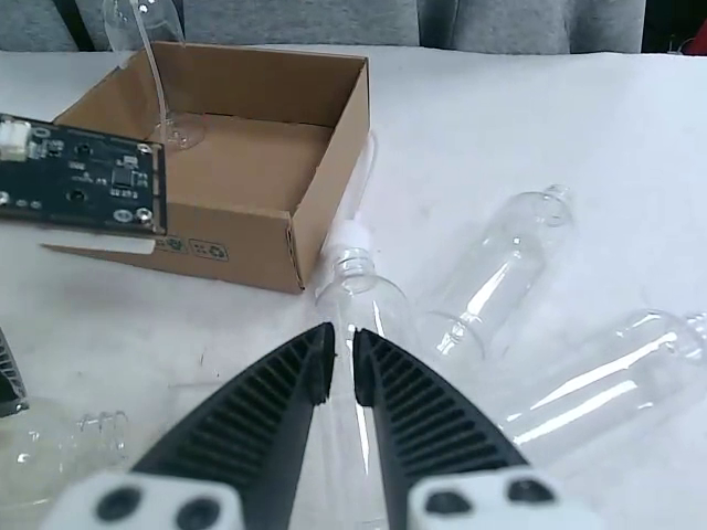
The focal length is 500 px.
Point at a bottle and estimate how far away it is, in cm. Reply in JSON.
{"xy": [472, 303], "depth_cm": 27.1}
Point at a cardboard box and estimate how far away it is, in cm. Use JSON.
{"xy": [254, 193], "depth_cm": 34.8}
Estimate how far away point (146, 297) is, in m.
0.27
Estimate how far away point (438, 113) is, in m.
0.41
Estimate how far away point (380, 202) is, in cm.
33.4
